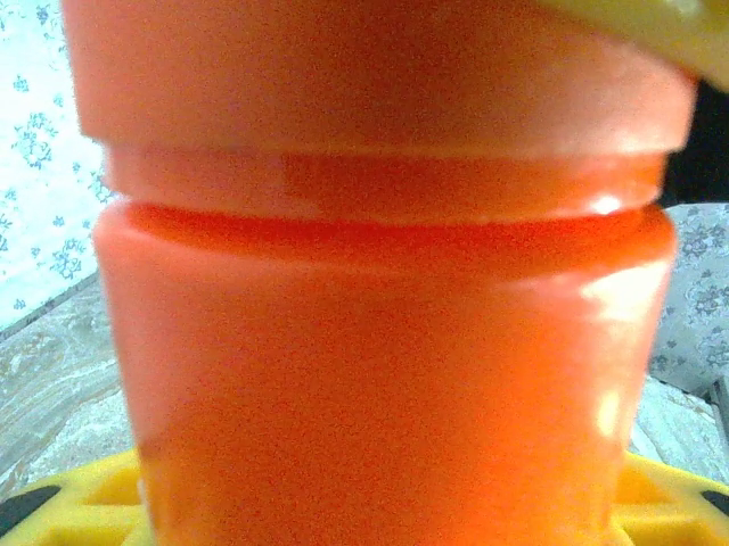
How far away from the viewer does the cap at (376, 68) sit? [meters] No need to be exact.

0.04 m

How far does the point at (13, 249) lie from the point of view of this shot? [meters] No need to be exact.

0.39 m

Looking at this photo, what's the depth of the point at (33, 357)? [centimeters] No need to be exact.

40 cm

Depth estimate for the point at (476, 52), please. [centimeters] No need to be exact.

4 cm

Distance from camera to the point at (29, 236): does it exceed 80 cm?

no

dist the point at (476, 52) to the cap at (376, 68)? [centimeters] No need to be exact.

1 cm

